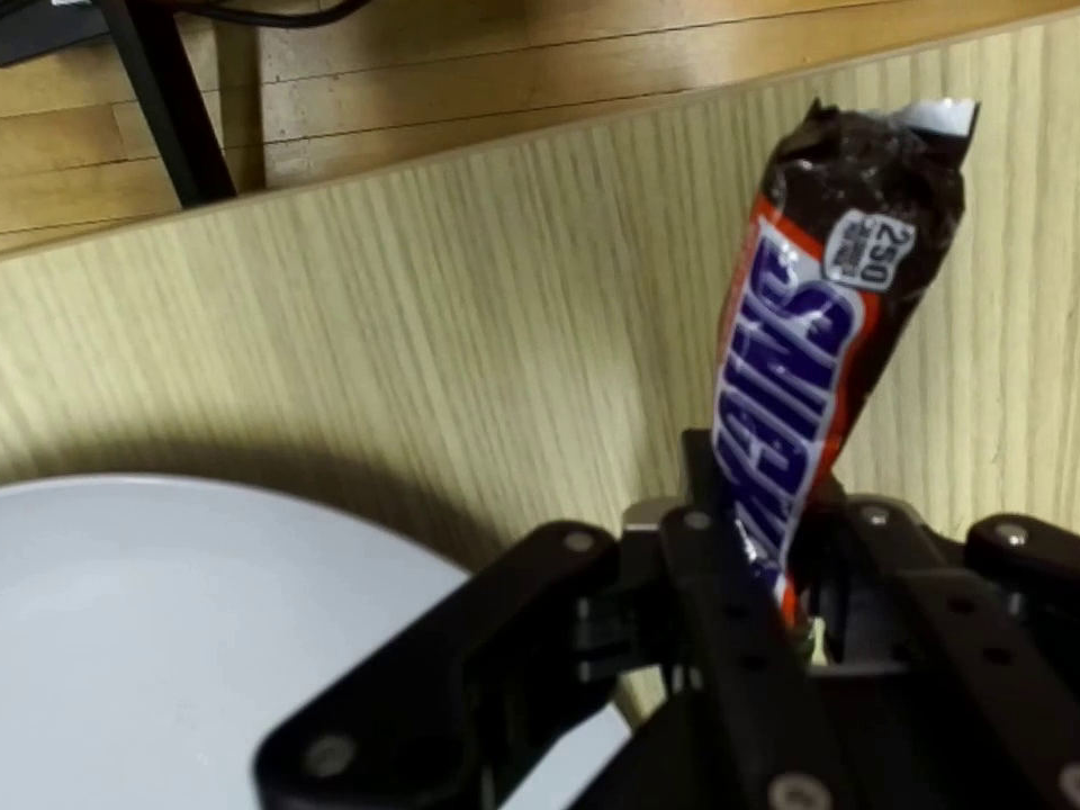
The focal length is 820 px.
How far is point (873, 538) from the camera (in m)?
0.120
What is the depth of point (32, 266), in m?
0.191
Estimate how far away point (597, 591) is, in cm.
12.0
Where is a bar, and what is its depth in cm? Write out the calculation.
Position in the image: (812, 327)
Edge pixels: (728, 315), (884, 367)
Size in pixels = √((884 − 728)² + (367 − 315)²) = 164 px
Actual size ≈ 2.4 cm
Distance from the camera = focal length × actual size ÷ size in pixels = 820 × 2.4 ÷ 164 = 12.0 cm
